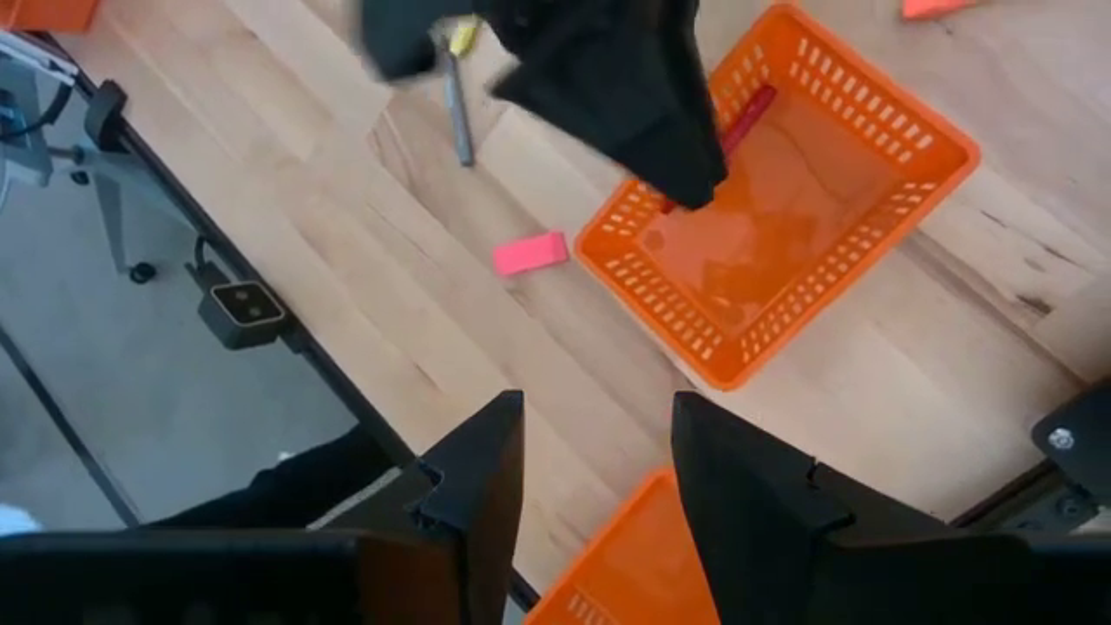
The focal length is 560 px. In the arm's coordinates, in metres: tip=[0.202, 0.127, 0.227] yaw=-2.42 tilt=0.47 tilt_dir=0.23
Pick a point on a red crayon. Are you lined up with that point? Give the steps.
Red crayon: at (747, 120)
Where the gripper would land: (735, 295)
Offset right in the picture ≈ 0.003 m
Offset up in the picture ≈ 0.097 m
Picture right, in the arm's axes = (cos(yaw), sin(yaw)) = (cos(-2.42), sin(-2.42)) = (-0.751, -0.661)
Picture up, in the arm's axes = (-sin(yaw), cos(yaw)) = (0.661, -0.751)
Move = offset right * picture right + offset up * picture up = 0.003 * (-0.751, -0.661) + 0.097 * (0.661, -0.751) = (0.062, -0.075) m
Target = tip + move = (0.202, 0.127) + (0.062, -0.075) = (0.264, 0.052) m
Length of the move = sqrt(0.062^2 + (-0.075)^2) = 0.097 m
Lined up (within 0.02 m)? 0.097 >= 0.02, so no
